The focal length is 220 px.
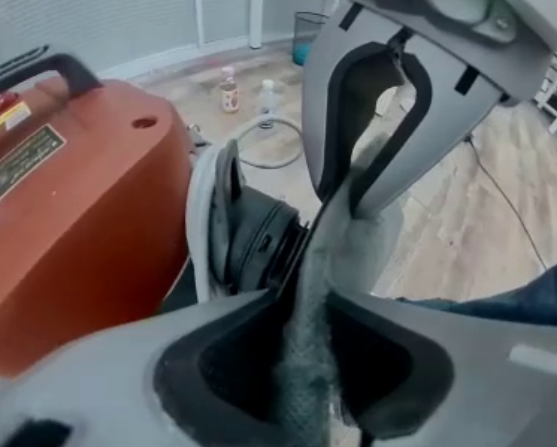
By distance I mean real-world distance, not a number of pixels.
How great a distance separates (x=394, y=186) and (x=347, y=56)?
0.072 m

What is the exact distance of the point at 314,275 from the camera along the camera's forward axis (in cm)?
11.2

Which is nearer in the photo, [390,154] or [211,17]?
[390,154]

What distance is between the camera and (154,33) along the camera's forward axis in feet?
2.582

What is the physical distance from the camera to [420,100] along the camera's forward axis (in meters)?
0.083

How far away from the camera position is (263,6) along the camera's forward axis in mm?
993

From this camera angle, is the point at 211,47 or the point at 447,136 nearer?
the point at 447,136

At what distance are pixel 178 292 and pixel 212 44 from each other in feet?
4.690

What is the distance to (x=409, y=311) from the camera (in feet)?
0.233

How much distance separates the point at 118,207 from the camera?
7.4cm

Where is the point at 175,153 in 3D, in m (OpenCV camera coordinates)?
(-0.048, -0.031, 0.097)

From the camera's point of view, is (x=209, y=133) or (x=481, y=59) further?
(x=209, y=133)

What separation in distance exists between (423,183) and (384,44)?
2.533 ft

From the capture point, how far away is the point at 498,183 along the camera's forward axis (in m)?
0.743

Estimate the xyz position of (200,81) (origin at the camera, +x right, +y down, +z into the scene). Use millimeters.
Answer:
(-376, -642, 888)

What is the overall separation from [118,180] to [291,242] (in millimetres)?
84

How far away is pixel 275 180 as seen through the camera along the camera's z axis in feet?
2.120

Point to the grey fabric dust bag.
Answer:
[302,377]
